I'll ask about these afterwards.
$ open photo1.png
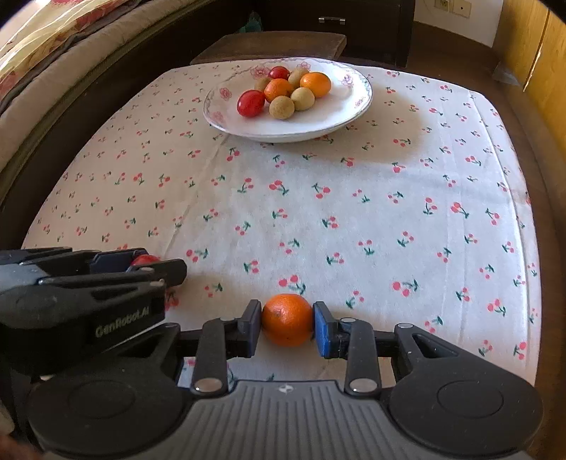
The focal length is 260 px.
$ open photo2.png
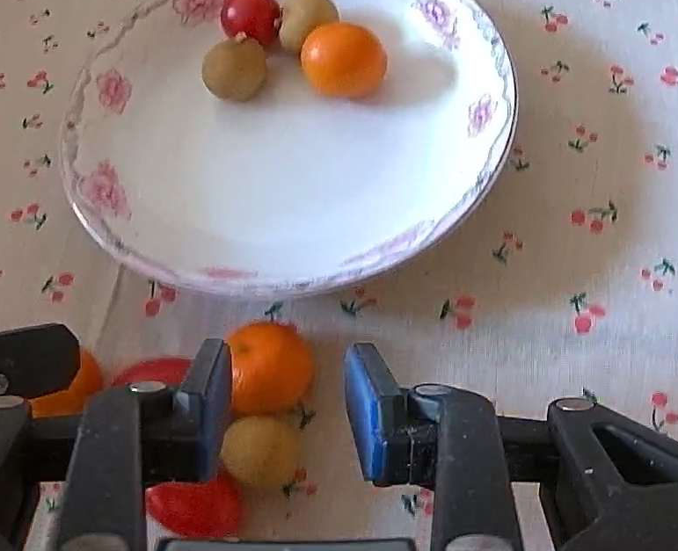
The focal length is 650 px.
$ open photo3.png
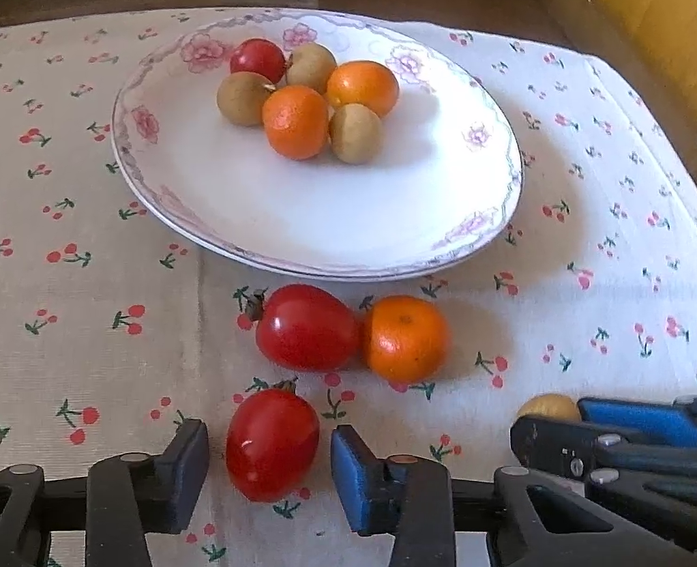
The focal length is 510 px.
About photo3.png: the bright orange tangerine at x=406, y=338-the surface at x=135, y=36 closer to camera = bright orange tangerine at x=406, y=338
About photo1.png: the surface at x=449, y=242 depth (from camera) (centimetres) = 18.3
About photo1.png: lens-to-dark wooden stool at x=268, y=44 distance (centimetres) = 39.6
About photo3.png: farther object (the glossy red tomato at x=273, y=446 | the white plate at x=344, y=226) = white plate
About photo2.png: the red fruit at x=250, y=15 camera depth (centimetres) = 28.0
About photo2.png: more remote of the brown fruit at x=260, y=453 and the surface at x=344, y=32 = surface at x=344, y=32
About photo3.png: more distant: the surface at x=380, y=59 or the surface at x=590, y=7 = surface at x=590, y=7
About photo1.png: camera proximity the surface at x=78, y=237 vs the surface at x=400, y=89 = surface at x=78, y=237
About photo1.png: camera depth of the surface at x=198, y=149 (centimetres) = 26.5
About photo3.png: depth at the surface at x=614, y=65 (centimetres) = 84.4
